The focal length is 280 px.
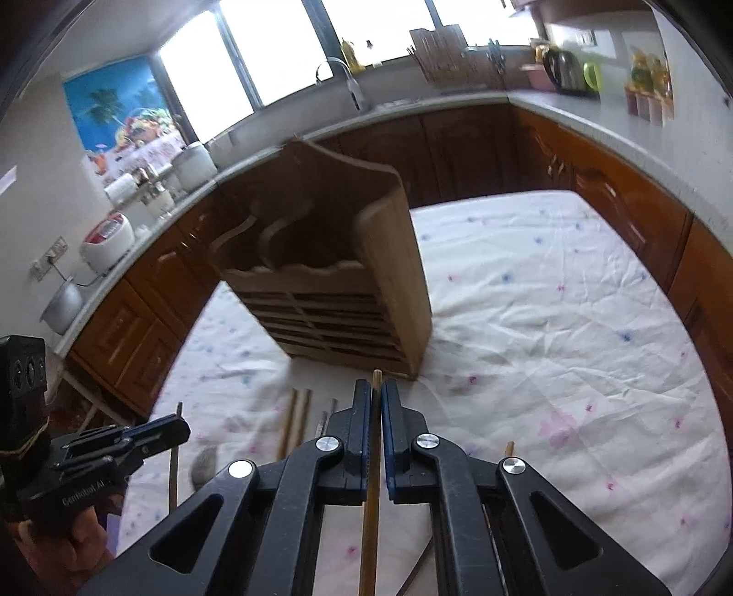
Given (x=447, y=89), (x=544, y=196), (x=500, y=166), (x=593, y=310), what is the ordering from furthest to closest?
(x=447, y=89)
(x=500, y=166)
(x=544, y=196)
(x=593, y=310)

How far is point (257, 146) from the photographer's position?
142.0cm

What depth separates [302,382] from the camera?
0.233 metres

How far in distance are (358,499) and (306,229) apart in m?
0.155

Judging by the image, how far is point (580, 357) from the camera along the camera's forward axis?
0.541ft

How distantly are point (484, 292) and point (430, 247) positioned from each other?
0.323 ft

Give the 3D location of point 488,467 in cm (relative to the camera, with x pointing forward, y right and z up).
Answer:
(6.9, 3.4, -4.5)

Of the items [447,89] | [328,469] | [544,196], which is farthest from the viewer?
[447,89]

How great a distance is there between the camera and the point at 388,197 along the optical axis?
0.472 ft

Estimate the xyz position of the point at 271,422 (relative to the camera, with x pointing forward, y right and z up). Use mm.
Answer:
(212, -83, -90)

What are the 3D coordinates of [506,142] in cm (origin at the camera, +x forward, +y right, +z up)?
(82.2, 50.3, 63.8)

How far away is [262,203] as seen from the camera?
0.185 m

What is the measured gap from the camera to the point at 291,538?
4.3 cm

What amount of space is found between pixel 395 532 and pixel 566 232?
332 mm

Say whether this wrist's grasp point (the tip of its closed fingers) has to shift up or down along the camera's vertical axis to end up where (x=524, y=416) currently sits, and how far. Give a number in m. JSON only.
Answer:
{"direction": "down", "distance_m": 0.030}

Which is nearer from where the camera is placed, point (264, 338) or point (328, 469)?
point (328, 469)

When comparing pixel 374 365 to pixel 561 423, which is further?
pixel 374 365

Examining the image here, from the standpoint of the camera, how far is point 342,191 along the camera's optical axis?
0.539 feet

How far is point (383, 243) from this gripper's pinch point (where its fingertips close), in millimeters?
73

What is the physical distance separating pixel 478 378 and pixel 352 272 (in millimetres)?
118

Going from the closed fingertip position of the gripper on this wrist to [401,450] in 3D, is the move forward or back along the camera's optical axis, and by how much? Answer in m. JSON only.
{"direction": "back", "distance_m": 0.055}

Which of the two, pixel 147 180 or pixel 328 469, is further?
pixel 147 180

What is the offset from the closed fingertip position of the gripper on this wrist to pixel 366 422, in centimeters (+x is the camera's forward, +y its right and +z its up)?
(-3.9, -0.3, 0.0)

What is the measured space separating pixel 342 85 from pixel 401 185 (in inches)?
59.29

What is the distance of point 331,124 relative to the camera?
943mm

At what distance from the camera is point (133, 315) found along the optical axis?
70.9 centimetres

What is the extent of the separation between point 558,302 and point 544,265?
0.167 ft
